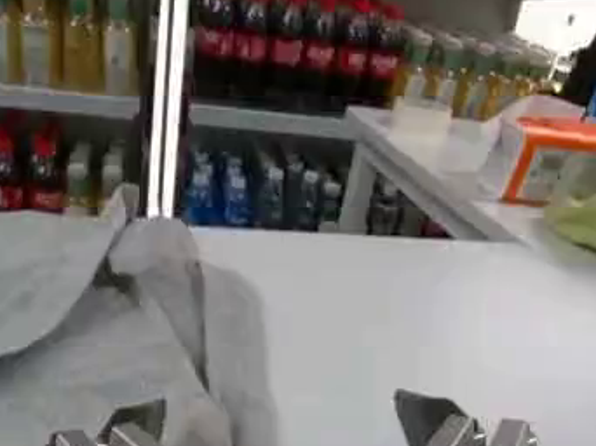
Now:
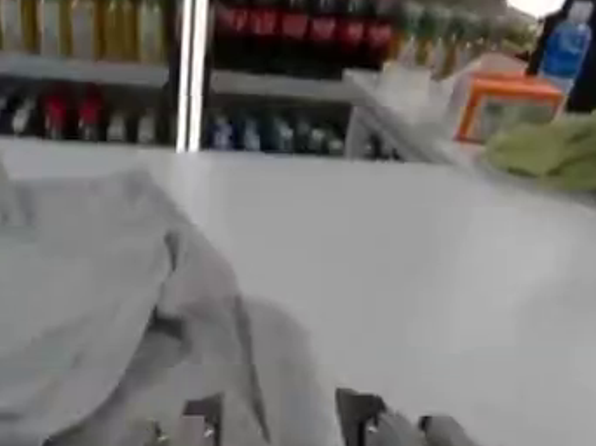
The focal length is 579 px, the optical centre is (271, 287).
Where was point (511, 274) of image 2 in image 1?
out of view
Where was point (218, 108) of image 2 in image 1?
[197, 143]
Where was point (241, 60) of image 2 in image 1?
[225, 89]
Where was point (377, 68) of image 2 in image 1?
[386, 105]
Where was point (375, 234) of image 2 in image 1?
[451, 380]
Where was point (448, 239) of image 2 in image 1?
[558, 384]
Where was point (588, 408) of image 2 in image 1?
out of view
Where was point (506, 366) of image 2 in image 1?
out of view
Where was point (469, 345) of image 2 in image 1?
out of view
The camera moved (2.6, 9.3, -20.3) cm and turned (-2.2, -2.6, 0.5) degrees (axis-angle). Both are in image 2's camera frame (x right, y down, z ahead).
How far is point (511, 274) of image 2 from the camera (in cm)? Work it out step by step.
Match in image 1: out of view, so can't triangulate
Depth ≈ 51.4 cm
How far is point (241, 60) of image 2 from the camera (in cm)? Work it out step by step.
Match in image 1: (225, 89)
Lens distortion: small
With the camera's turn undone = (225, 89) rotated by (2.2, 2.6, -0.5) degrees = (249, 65)
Parallax in x = 249 - 241 = 8 px, too small to triangulate
Depth ≈ 137.6 cm
